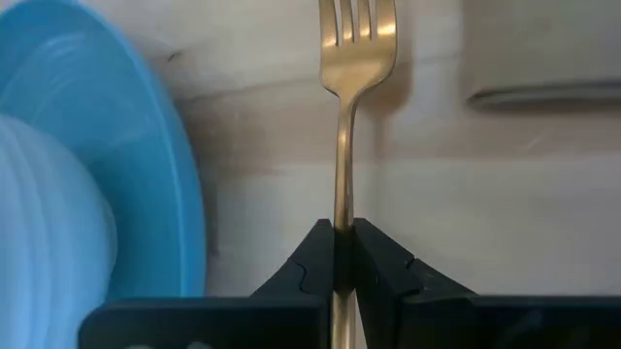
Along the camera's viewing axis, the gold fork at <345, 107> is 10.7 cm out.
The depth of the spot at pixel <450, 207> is 10.7 cm.
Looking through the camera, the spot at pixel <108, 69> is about 16.6 cm away.
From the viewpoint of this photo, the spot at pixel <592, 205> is 9.0 cm away.
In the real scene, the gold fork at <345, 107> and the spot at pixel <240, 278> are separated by 9.6 cm, point to point.
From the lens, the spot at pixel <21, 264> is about 10.6 cm away.
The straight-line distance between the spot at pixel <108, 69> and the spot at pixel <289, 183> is 11.9 cm.
